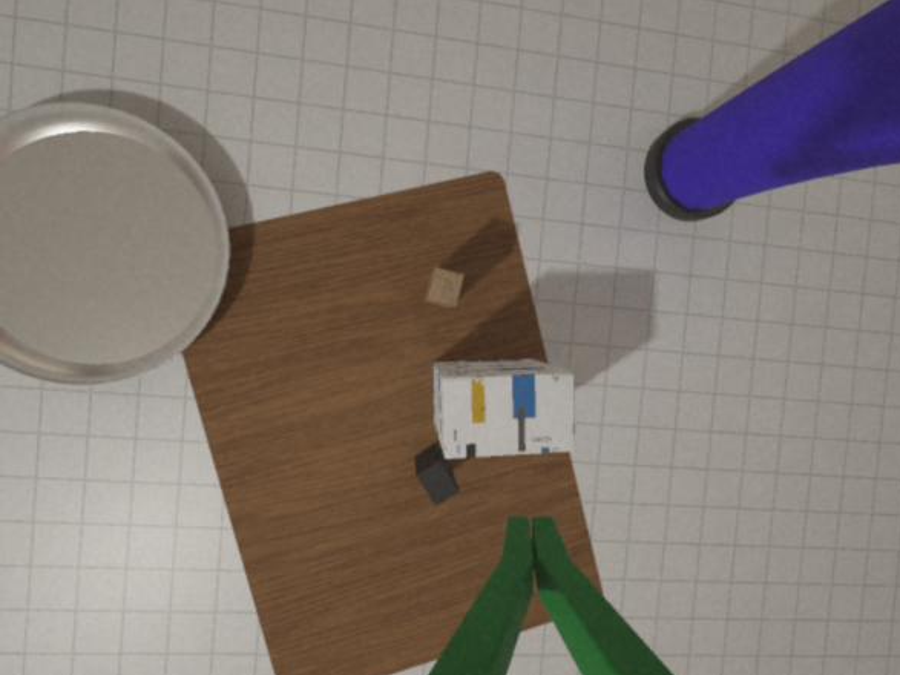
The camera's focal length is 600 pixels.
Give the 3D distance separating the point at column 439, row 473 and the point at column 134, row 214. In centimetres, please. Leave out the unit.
32

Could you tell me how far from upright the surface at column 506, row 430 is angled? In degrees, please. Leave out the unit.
90

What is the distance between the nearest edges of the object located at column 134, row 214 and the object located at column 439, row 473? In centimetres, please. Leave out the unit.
20

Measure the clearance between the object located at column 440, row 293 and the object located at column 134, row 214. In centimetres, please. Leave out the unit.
16

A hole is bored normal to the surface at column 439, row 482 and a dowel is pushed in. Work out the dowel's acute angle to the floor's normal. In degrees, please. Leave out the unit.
0

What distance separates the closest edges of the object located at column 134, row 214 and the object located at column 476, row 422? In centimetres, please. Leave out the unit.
18

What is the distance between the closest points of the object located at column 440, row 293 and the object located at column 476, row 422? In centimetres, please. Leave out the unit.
5

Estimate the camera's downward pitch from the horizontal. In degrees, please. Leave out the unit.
85

